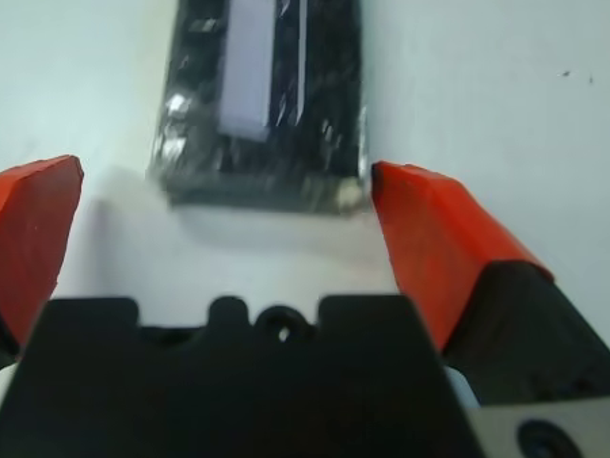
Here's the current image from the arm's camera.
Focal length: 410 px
[request] What's the depth to the point at <408, 37>?
[A] 54 millimetres [B] 157 millimetres [C] 110 millimetres [D] 77 millimetres
[reply] B
[request] What's the depth to the point at <244, 194>?
[A] 247 millimetres [B] 1162 millimetres [C] 114 millimetres [D] 535 millimetres
[reply] C
[request] What's the depth to the point at <499, 267>?
[A] 81 millimetres [B] 40 millimetres [C] 164 millimetres
[reply] A
[request] What's the depth to the point at <197, 57>?
[A] 53 millimetres [B] 116 millimetres
[reply] B
[request] What's the depth to the point at <555, 428>?
[A] 119 millimetres [B] 55 millimetres [C] 258 millimetres
[reply] B
